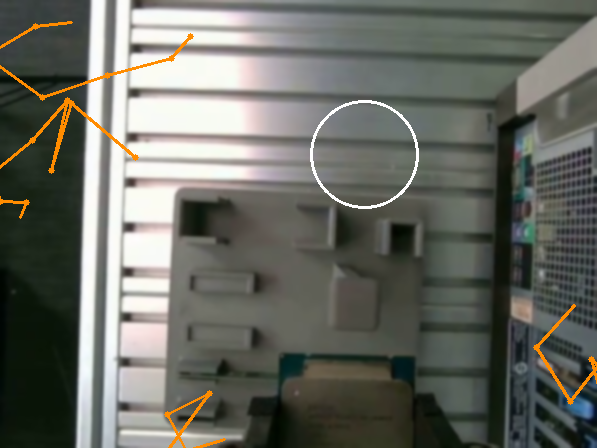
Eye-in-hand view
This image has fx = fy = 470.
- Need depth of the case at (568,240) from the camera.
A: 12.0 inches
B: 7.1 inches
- A
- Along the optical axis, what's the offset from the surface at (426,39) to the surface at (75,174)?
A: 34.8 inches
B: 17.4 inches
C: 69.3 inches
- A
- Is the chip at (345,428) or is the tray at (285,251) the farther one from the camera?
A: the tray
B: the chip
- A
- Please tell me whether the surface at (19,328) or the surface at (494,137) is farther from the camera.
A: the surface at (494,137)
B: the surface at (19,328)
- B
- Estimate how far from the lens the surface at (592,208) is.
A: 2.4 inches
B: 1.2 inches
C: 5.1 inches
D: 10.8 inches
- D
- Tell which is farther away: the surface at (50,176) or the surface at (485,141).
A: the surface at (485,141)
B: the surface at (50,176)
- B
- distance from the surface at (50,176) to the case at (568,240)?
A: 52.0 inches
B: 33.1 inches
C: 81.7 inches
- A
